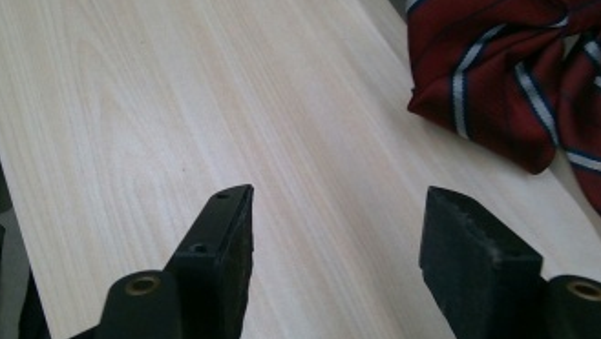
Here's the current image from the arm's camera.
Which would the camera see as farther away: the point at [565, 214] or the point at [59, 133]?
=> The point at [59, 133]
need distance the point at [178, 161] to the point at [565, 214]
Answer in centimetres.
=> 18.3 cm
More than 30 cm between the camera and the point at [309, 154]? True or false?
=> False
What's the depth of the point at [251, 0] in this frame? Answer in centimetres.
=> 22.2 cm
